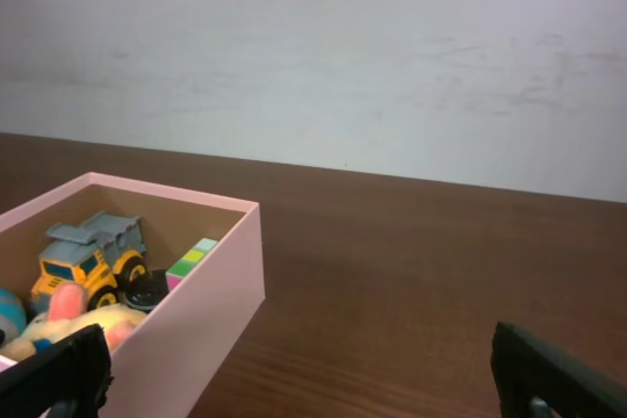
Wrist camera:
### find the forward offset of the box @ 201,314 from the fingertips along the tool axis
(Unit: centimetres)
approximately 12.7 cm

### How far across, left or right, is the box @ 201,314 from the jaws? (Unit: centimetres)
left by 6.0 cm

